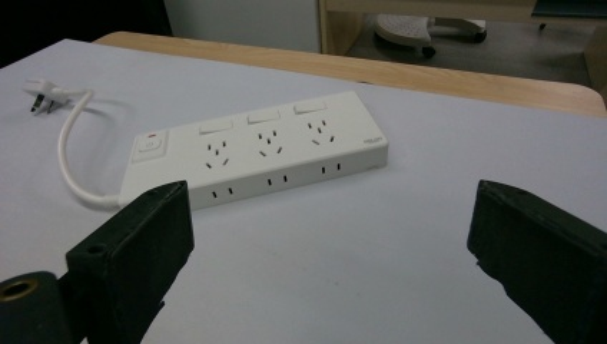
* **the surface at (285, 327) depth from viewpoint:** 0.179 metres.
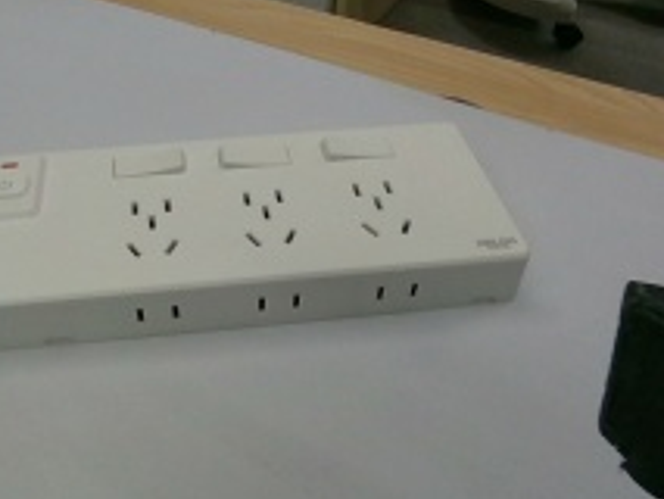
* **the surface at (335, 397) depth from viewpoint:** 0.233 metres.
